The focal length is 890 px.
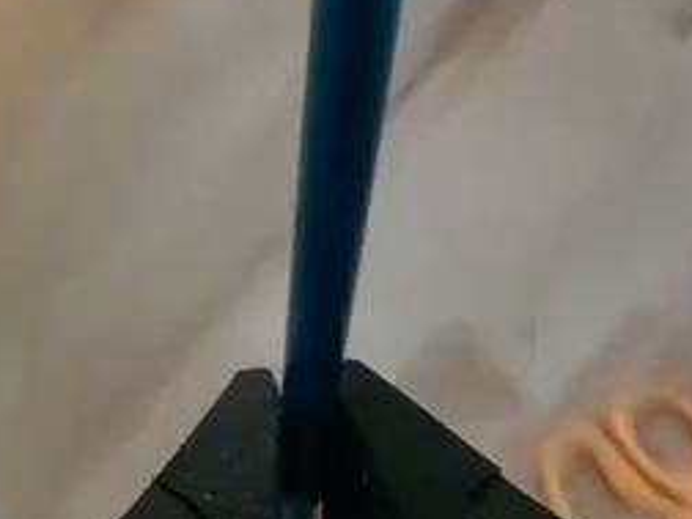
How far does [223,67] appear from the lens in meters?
0.28

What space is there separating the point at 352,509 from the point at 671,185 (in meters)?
0.26

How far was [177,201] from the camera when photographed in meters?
0.27

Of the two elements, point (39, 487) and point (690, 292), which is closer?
point (39, 487)

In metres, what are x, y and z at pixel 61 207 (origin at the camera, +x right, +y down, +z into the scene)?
(-0.088, -0.016, 0.265)

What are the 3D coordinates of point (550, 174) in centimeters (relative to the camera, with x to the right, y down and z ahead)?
(6.6, -2.8, 30.7)

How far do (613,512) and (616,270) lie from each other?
0.252ft

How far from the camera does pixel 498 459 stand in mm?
290

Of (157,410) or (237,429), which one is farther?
(157,410)

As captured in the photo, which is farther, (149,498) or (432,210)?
(432,210)

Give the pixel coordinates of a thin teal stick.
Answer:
[352, 130]

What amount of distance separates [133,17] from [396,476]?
23.5cm

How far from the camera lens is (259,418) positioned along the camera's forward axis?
8.8 centimetres

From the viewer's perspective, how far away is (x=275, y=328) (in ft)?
0.91

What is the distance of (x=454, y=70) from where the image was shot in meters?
0.30

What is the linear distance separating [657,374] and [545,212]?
64 mm

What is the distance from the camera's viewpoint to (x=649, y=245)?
313 mm

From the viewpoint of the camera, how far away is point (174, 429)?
26.5 cm
